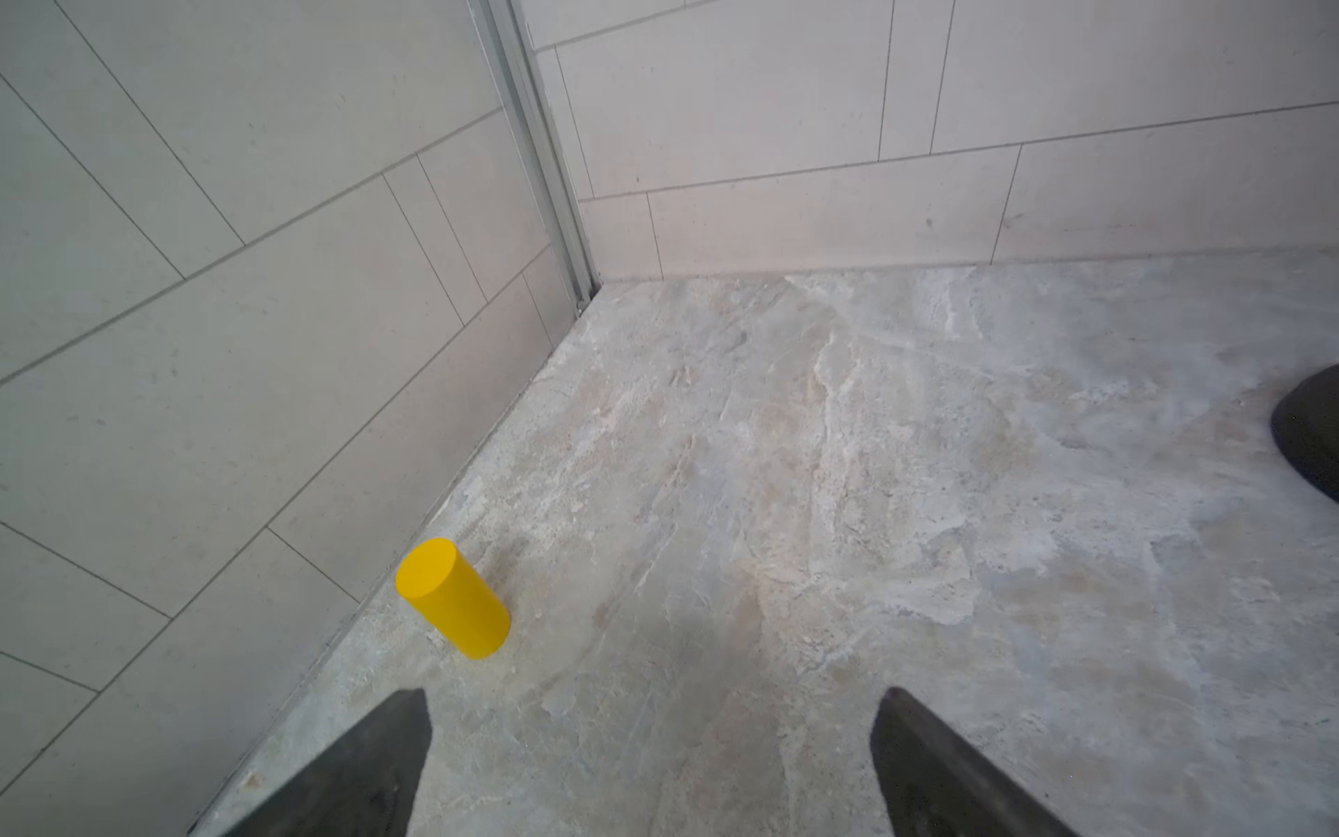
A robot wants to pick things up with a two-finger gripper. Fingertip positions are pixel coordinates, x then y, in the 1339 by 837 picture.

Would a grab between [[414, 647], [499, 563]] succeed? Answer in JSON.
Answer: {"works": true}

